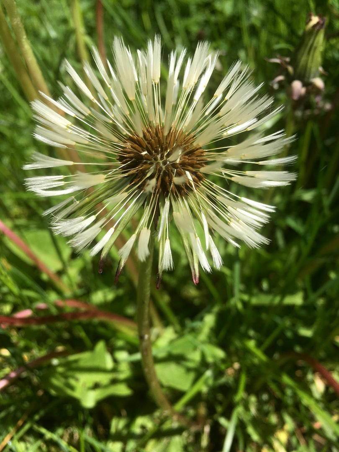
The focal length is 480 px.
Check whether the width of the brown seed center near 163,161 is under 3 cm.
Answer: yes
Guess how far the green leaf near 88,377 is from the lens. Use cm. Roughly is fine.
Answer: 13 cm
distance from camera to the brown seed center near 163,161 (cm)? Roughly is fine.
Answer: 9 cm
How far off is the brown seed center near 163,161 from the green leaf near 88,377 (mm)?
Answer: 66 mm
